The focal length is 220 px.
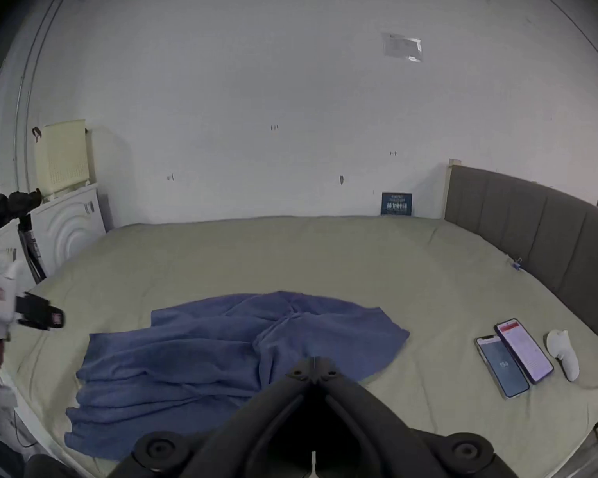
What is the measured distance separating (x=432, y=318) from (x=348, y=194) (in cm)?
85.9

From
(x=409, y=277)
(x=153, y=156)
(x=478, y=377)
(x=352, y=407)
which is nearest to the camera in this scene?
(x=352, y=407)

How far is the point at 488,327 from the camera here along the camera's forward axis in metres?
0.32

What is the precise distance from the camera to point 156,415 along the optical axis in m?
0.18

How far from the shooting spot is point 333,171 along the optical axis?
1105 millimetres

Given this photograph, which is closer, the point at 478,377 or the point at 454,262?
the point at 478,377

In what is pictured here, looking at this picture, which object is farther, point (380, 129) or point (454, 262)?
point (380, 129)

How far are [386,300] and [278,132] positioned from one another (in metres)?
0.95

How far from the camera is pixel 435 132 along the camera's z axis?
0.97 metres

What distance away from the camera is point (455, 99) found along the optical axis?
0.89 meters

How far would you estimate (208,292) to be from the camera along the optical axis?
1.648ft

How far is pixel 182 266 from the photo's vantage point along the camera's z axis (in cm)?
63.9

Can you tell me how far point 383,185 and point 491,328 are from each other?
36.35 inches

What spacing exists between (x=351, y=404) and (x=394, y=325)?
14.05 inches

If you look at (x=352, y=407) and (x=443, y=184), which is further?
(x=443, y=184)

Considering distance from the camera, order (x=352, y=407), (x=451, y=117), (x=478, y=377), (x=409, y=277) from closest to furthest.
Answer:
(x=352, y=407), (x=478, y=377), (x=409, y=277), (x=451, y=117)

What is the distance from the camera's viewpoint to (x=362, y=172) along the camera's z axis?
43.14 inches

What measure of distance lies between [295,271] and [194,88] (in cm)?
114.3

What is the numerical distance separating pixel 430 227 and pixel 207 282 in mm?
897

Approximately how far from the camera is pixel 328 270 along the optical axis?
0.58 meters

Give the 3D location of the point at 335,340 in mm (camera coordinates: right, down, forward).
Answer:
(56, 156, 314)

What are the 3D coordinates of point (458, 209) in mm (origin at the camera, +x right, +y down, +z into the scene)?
(763, -164, 887)

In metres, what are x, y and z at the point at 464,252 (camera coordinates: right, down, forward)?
(0.559, 0.033, 0.613)
